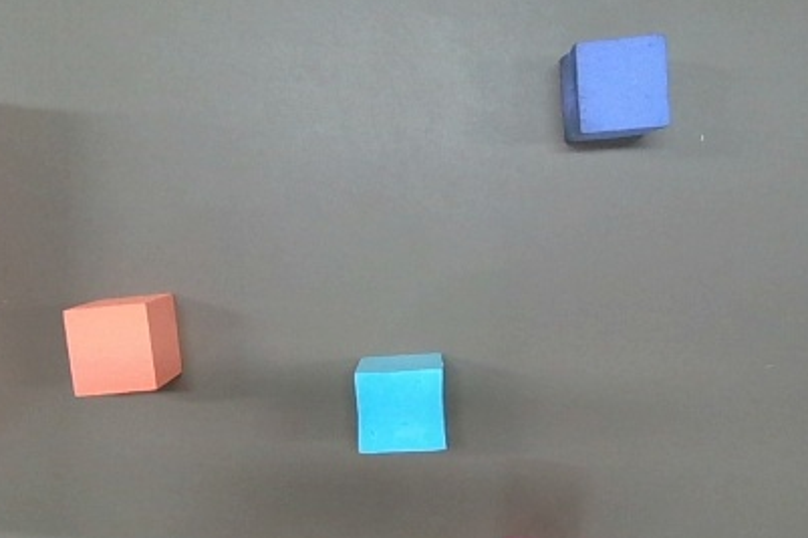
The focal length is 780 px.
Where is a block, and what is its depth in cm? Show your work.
Location: (404, 385)
Edge pixels: (358, 404), (444, 402)
Size in pixels = √((444 − 358)² + (404 − 402)²) = 86 px
Physical size ≈ 5.9 cm
Distance = focal length × physical size ÷ size in pixels = 780 × 5.9 ÷ 86 = 53.5 cm
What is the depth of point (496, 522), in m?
0.617
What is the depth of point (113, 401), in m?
0.614
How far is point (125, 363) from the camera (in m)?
0.546
